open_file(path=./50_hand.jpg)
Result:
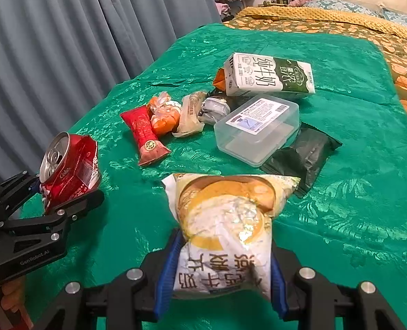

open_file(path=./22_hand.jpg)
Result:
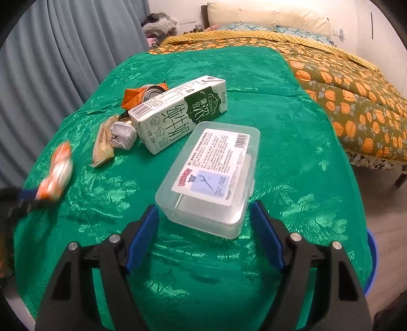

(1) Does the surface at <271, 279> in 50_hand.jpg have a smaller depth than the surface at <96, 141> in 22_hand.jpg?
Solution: Yes.
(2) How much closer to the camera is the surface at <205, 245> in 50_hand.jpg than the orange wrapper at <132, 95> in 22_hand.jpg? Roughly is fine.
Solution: 0.10 m.
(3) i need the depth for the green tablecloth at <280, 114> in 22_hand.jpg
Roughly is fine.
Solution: 0.18 m.
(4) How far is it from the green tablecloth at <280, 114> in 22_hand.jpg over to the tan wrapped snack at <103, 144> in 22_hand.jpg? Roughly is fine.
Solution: 0.23 m.
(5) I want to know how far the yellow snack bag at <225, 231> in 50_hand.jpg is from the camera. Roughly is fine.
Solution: 0.09 m.
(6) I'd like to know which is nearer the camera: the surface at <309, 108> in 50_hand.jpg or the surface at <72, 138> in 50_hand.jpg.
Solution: The surface at <72, 138> in 50_hand.jpg.
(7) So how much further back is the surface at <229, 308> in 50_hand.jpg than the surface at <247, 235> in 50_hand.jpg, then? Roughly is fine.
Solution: 0.04 m.
